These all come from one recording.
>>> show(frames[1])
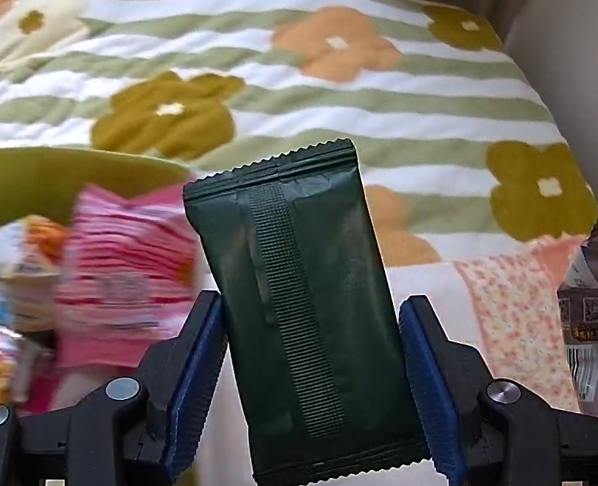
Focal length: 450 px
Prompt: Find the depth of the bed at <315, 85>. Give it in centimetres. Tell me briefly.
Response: It's 91.5 cm away.

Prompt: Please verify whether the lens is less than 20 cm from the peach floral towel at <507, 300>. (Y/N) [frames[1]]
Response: N.

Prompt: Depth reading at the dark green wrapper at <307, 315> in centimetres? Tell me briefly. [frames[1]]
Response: Depth: 11.1 cm.

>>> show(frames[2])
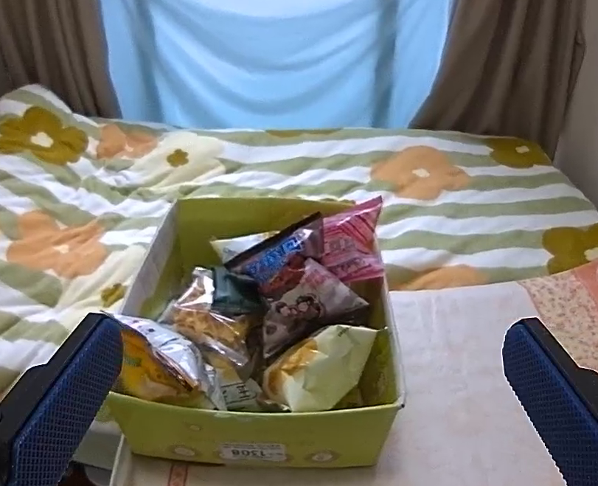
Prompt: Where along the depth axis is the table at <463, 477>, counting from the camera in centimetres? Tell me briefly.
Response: That's 42.1 cm.

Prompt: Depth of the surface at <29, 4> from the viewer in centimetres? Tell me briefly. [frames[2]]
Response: Close to 136.5 cm.

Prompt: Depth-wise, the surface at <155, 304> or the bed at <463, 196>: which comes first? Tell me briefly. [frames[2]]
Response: The surface at <155, 304> sits closer.

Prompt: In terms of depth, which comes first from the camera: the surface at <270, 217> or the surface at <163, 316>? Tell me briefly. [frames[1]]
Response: Going with the surface at <270, 217>.

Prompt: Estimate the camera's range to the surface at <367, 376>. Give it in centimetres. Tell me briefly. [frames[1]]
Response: It's about 10.8 cm away.

